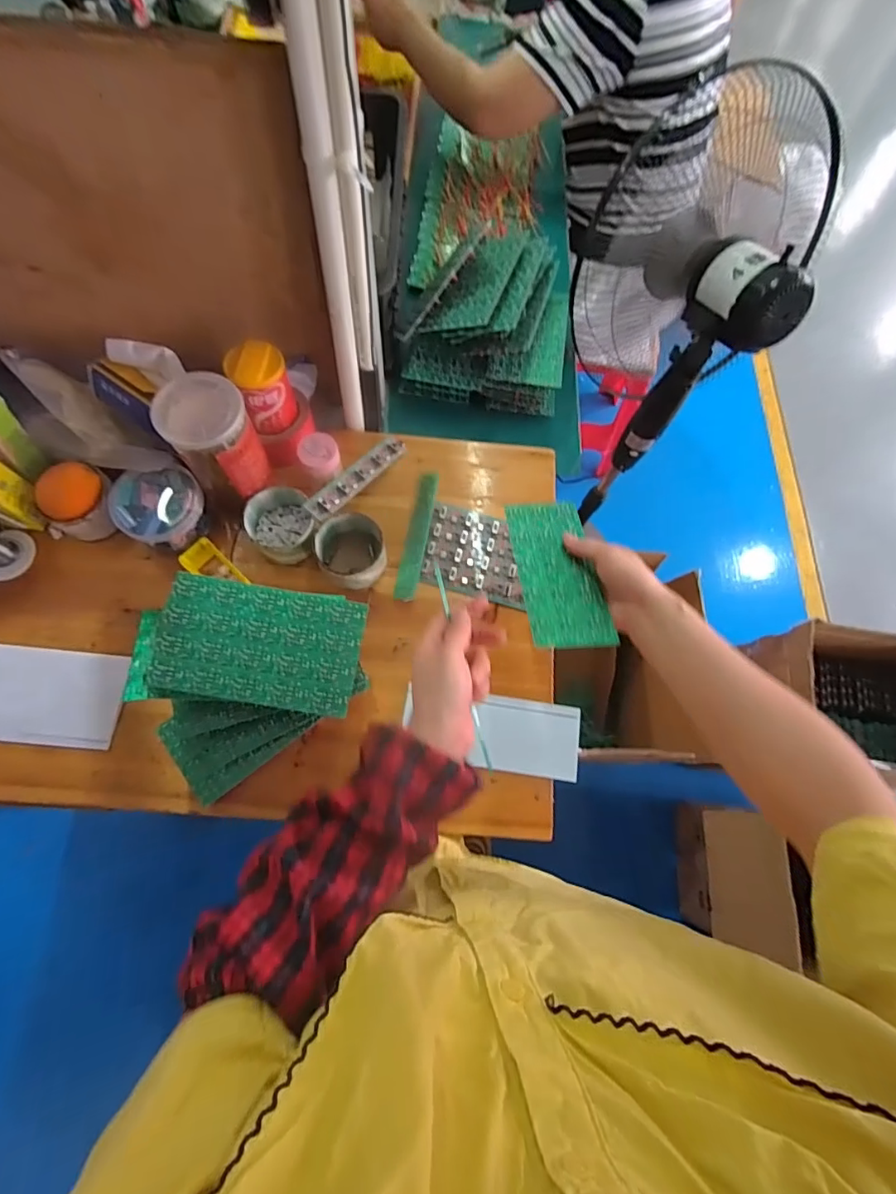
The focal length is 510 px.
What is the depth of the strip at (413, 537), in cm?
63.7
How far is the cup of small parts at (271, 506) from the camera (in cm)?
61.5
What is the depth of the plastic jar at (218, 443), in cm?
56.9
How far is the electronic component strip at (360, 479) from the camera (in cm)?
64.1
